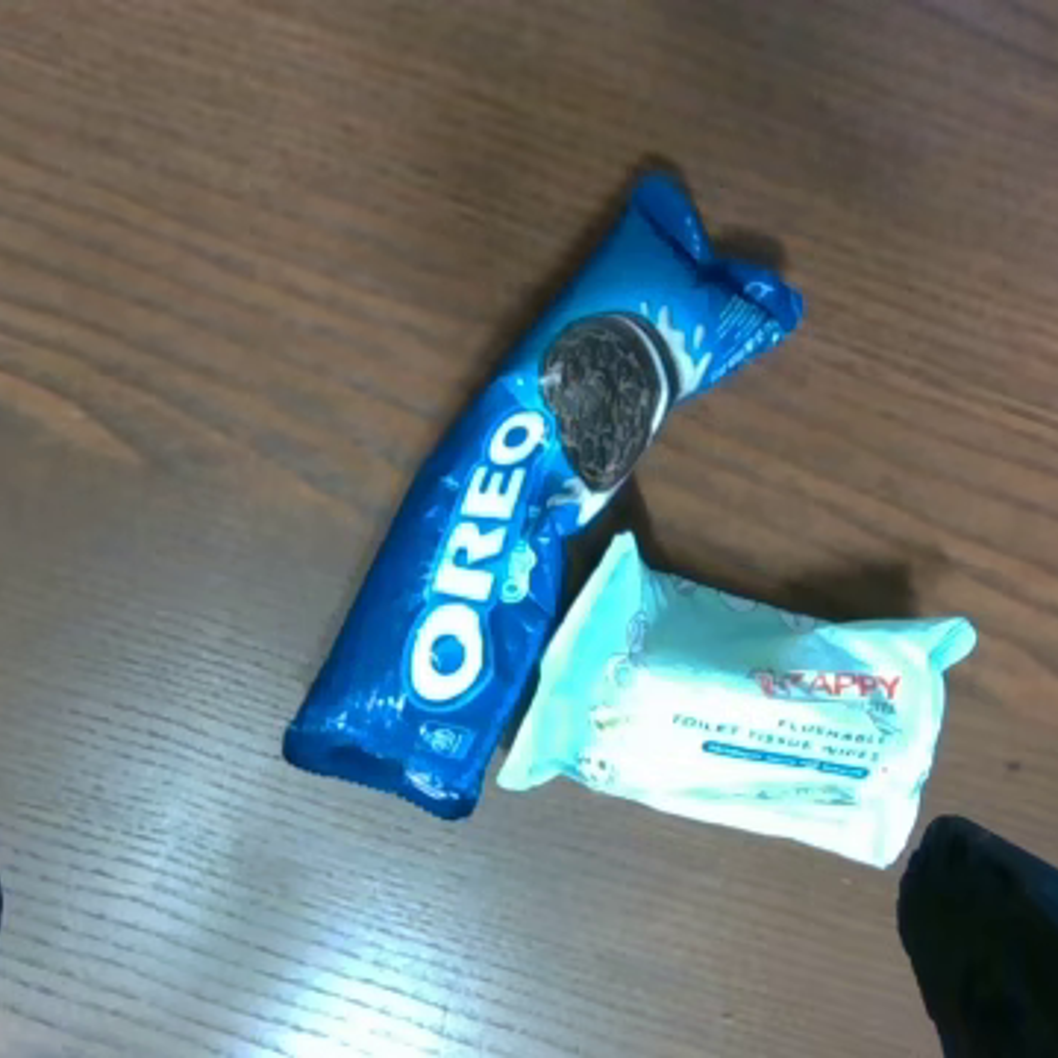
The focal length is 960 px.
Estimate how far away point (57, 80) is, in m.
0.284
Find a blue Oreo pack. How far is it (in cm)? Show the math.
Pixel: (668, 312)
Opposite edges: (351, 781), (709, 246)
Apparent size = sqrt((709 - 351)**2 + (781 - 246)**2) = 644 px
True size ~ 18.7 cm
Distance from the camera = focal length * true size / apparent size = 960 * 18.7 / 644 = 27.9 cm
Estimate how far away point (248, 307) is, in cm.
28.9
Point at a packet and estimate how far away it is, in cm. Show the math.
Pixel: (727, 709)
Opposite edges: (544, 655), (934, 753)
Apparent size = sqrt((934 - 544)**2 + (753 - 655)**2) = 402 px
True size ~ 11.2 cm
Distance from the camera = focal length * true size / apparent size = 960 * 11.2 / 402 = 26.7 cm
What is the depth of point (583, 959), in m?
0.303
